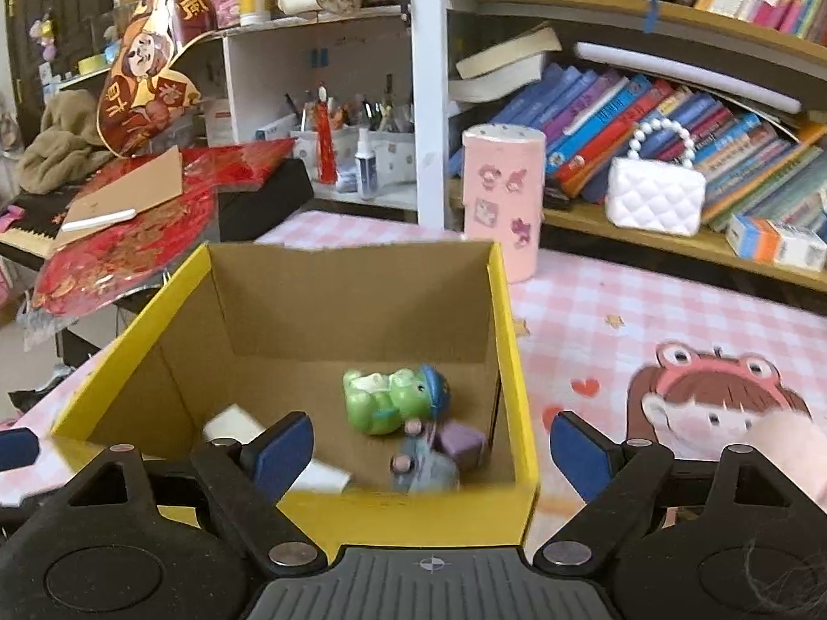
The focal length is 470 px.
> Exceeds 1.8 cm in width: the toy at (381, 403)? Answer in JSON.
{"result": true}
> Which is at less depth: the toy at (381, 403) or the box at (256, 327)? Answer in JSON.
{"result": "toy"}
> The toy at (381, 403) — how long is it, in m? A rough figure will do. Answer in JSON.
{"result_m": 0.07}
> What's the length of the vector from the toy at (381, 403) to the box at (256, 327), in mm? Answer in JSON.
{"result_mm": 148}
